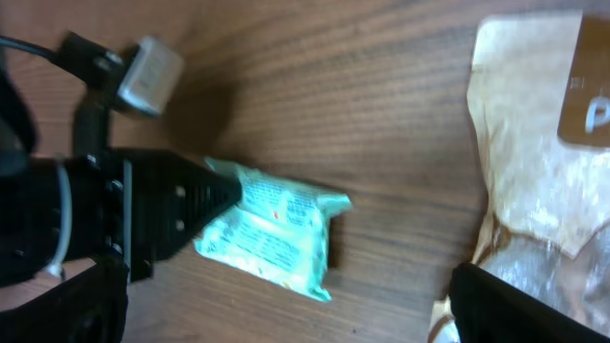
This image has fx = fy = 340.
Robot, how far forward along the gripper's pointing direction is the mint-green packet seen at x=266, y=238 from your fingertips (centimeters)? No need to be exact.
13 centimeters in the pointing direction.

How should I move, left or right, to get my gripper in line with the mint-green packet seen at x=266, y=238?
I'm going with left.

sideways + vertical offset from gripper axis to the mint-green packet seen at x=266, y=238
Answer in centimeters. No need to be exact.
Go 2 centimeters left and 9 centimeters down.

